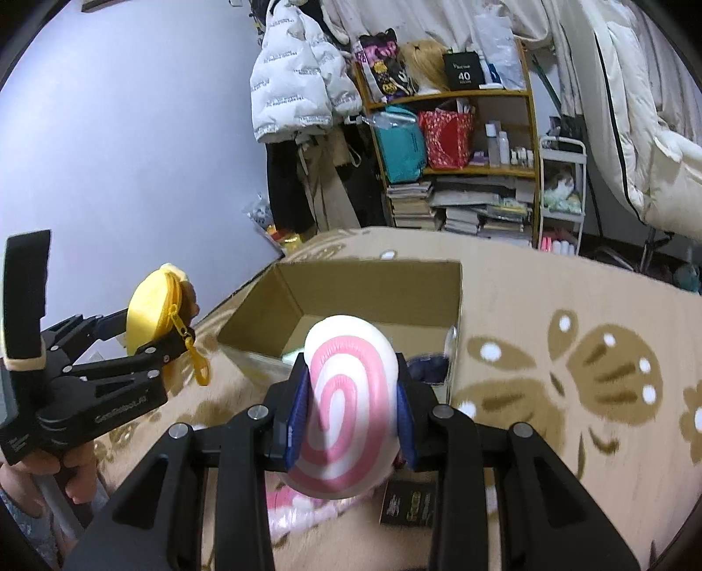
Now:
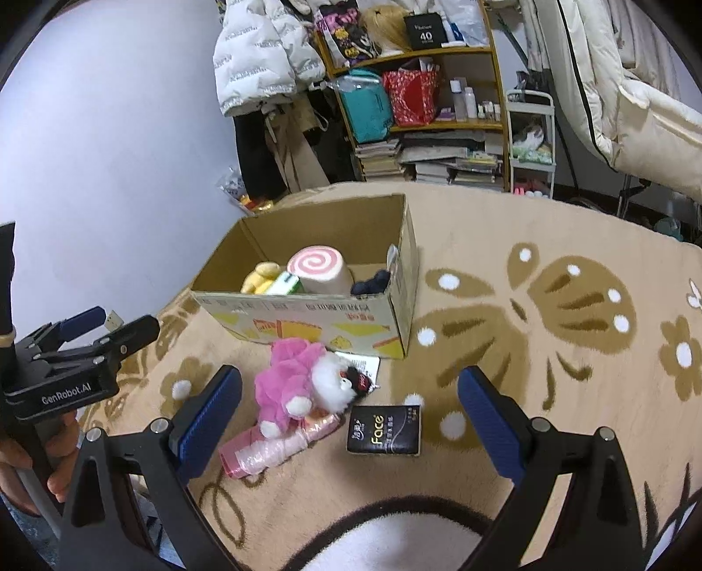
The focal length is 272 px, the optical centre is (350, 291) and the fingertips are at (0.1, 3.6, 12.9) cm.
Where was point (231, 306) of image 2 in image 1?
[264, 367]
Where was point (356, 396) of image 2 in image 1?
[394, 472]
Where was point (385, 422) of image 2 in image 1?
[422, 499]
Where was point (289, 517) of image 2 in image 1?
out of view
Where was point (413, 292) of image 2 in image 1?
[456, 364]
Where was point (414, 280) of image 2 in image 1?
[458, 350]
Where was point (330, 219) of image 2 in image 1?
[378, 280]
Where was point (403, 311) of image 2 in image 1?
[451, 391]
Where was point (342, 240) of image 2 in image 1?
[386, 302]
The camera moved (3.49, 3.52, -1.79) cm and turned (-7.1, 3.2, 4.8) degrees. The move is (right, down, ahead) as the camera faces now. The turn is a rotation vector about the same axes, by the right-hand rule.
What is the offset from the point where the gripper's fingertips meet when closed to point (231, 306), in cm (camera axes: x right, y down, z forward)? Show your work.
In image 1: (264, 367)
Lens distortion: too large to triangulate
Estimated depth ≈ 27.7 cm
Right of the camera ≈ -13.0 cm
Down from the camera ≈ 1.7 cm
From the fingertips = (right, down, depth) − fingertips = (-13.0, 1.7, 27.7) − (0.1, 3.6, 12.9) = (-13.1, -1.9, 14.8) cm
Between the fingers? no
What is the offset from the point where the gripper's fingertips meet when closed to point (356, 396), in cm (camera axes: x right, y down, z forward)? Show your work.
In image 1: (394, 472)
Lens distortion: too large to triangulate
Estimated depth ≈ 25.5 cm
Right of the camera ≈ 0.6 cm
Down from the camera ≈ 10.4 cm
From the fingertips = (right, down, depth) − fingertips = (0.6, 10.4, 25.5) − (0.1, 3.6, 12.9) = (0.5, 6.8, 12.6) cm
Between the fingers? no
